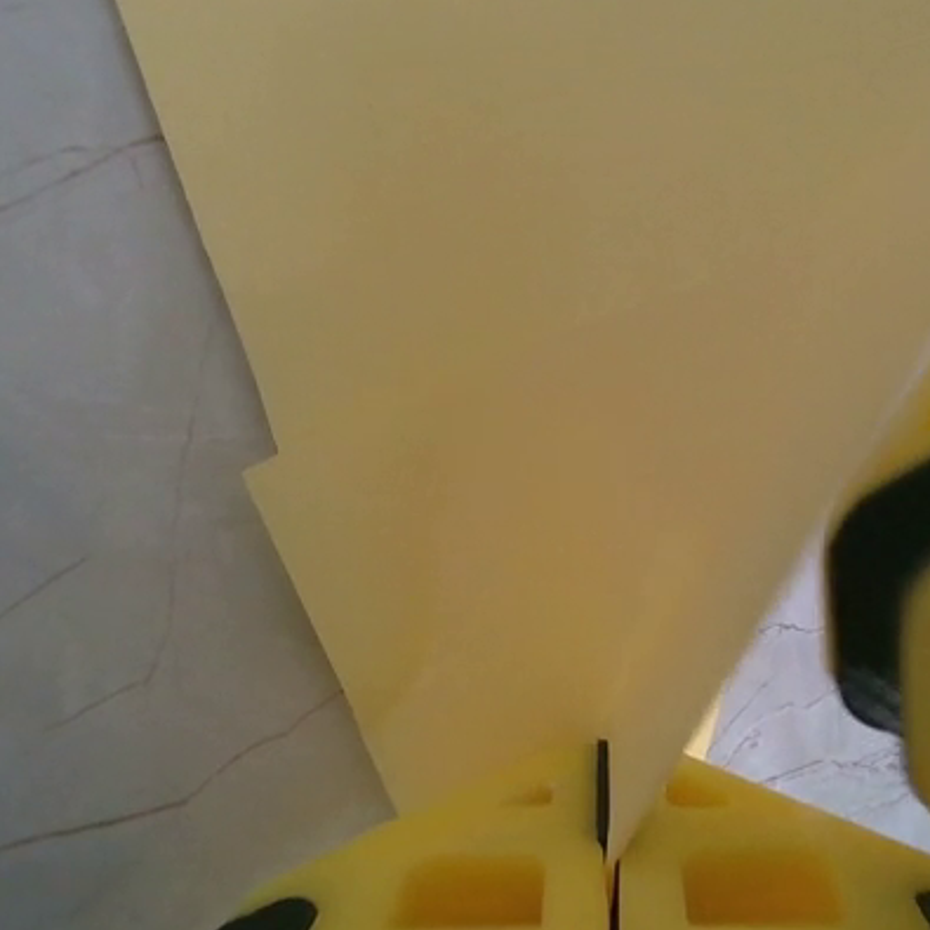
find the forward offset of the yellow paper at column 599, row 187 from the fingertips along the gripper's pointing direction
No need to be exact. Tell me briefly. 4 centimeters or so.
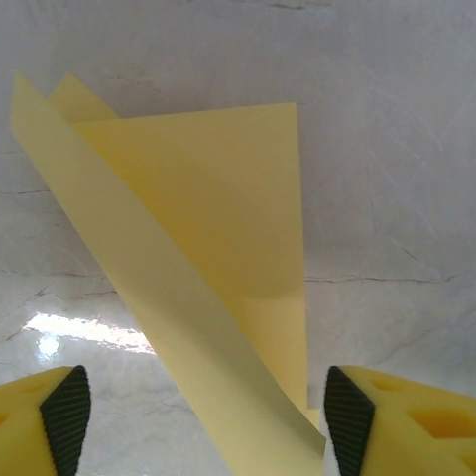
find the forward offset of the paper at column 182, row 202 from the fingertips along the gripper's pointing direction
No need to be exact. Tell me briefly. 4 centimeters or so.
